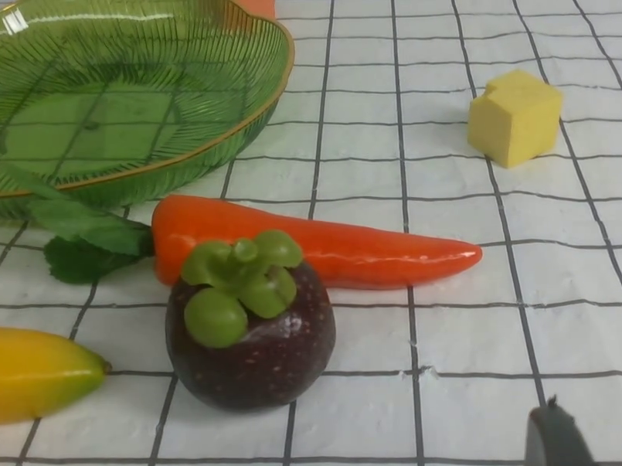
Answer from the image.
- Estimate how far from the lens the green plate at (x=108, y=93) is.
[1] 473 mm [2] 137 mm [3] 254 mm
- [1]
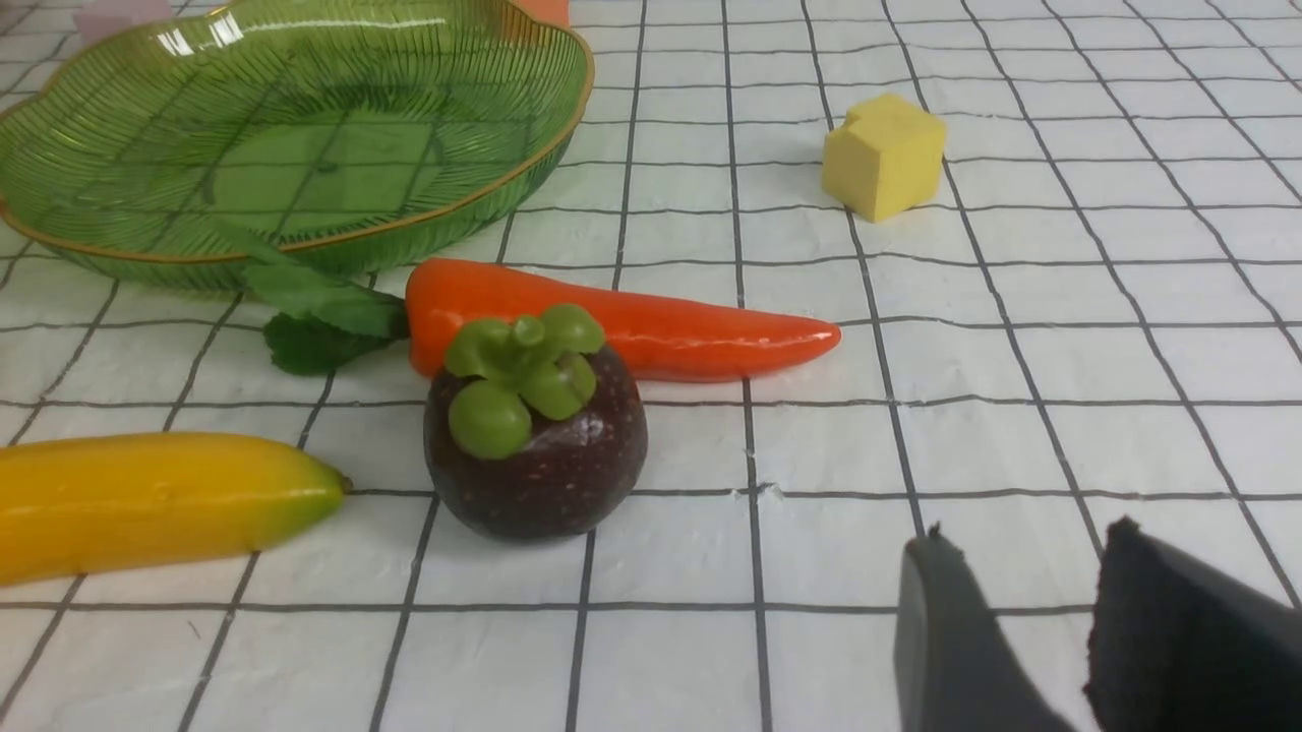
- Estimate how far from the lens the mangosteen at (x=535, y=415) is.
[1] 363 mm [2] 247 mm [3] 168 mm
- [2]
